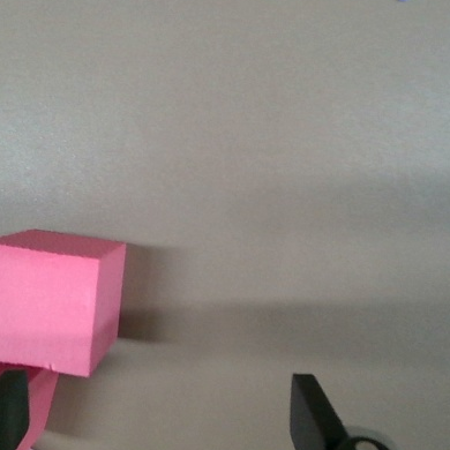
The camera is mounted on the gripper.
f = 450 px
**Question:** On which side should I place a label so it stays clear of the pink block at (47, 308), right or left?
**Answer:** right

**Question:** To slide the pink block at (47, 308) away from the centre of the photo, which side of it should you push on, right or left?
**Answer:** right

